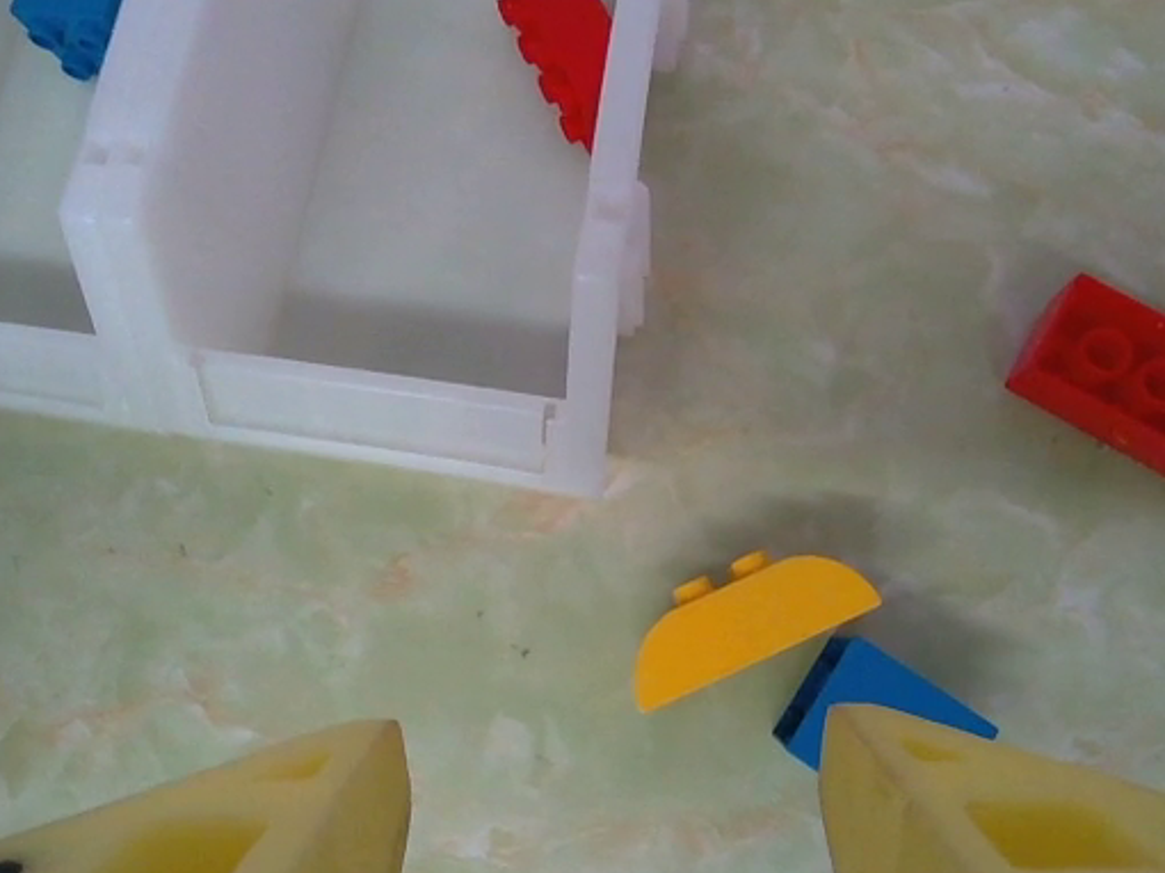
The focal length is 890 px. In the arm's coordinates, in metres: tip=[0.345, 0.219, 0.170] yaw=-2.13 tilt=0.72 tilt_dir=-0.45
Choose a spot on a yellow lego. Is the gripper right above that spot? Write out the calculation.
Yellow lego: at (775, 604)
Going straight down, the gripper lands at: (661, 703)
Gap right in the image ≈ 0.028 m
Gap up in the image ≈ 0.022 m
Image right, in the arm's axes = (cos(yaw), sin(yaw)) = (cos(-2.13), sin(-2.13)) = (-0.531, -0.848)
Image up, in the arm's axes = (-sin(yaw), cos(yaw)) = (0.848, -0.531)
Move = gap right × image right + gap up × image up = 0.028 × (-0.531, -0.848) + 0.022 × (0.848, -0.531) = (0.004, -0.035) m
Target = tip + move = (0.345, 0.219) + (0.004, -0.035) = (0.349, 0.184) m
Distance to move = √(0.004² + (-0.035)²) = 0.035 m
Lined up (within 0.02 m)? 0.035 ≥ 0.02, so no
